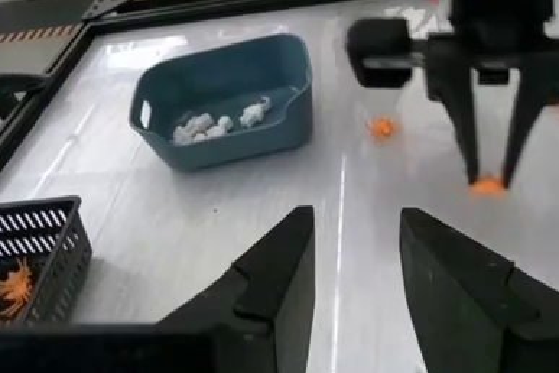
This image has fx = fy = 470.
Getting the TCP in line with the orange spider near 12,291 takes 230 millimetres to the left and 157 millimetres down.
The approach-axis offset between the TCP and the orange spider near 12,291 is 181 millimetres.
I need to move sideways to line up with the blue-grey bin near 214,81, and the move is 111 millimetres to the left.
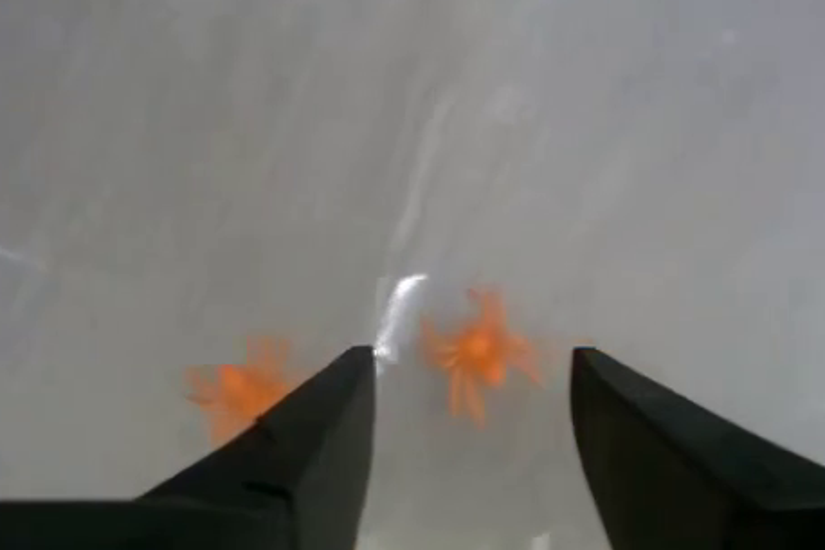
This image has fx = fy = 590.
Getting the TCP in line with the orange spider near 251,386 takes 58 millimetres to the left and 25 millimetres down.
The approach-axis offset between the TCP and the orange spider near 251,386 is 40 millimetres.
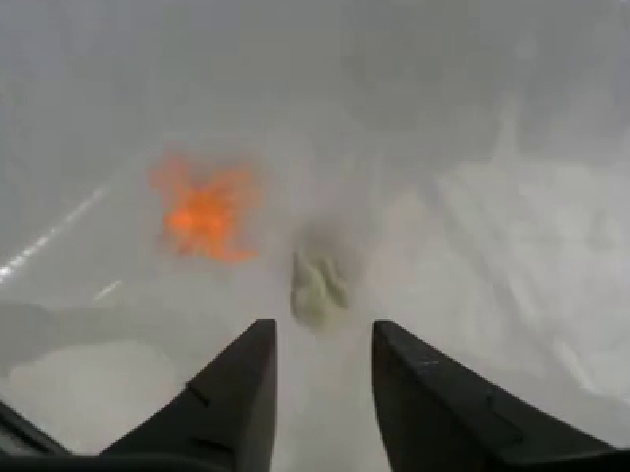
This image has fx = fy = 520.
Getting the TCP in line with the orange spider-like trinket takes 32 millimetres to the left and 21 millimetres up.
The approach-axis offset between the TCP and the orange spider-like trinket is 47 millimetres.
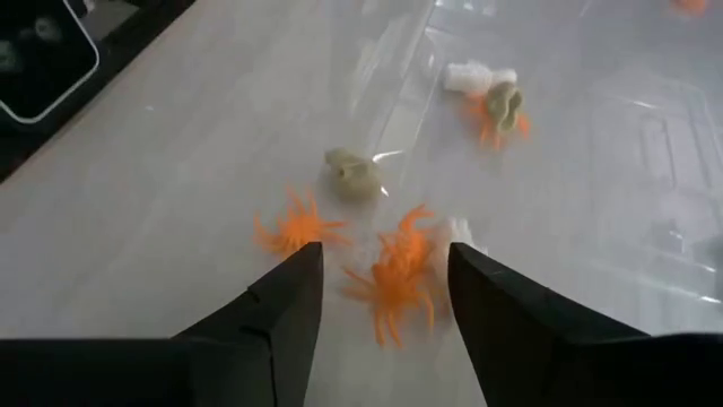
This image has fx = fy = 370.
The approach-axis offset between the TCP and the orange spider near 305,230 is 24 millimetres.
